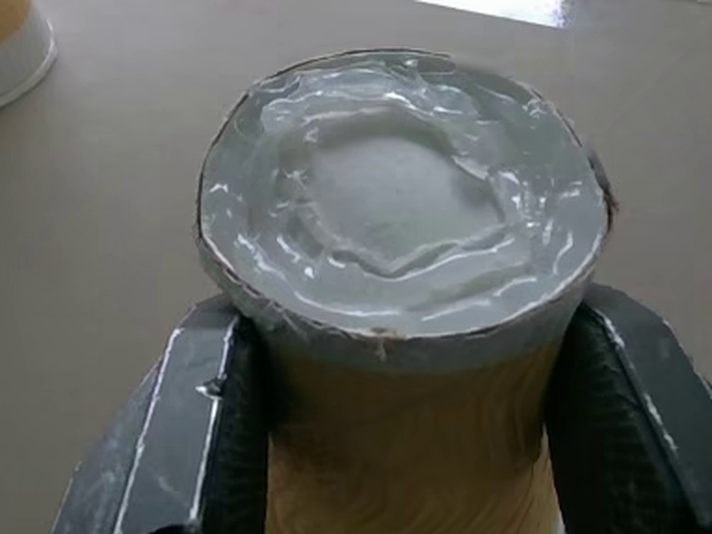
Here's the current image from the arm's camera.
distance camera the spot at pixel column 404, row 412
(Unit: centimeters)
7.9 cm
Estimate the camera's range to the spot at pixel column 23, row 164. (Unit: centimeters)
22.5 cm
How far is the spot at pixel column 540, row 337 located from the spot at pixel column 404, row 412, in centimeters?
1.6 cm
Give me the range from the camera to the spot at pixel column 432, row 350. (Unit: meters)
0.072 m
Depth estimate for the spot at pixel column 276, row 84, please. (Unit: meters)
0.096 m
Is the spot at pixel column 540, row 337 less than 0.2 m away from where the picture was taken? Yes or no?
Yes
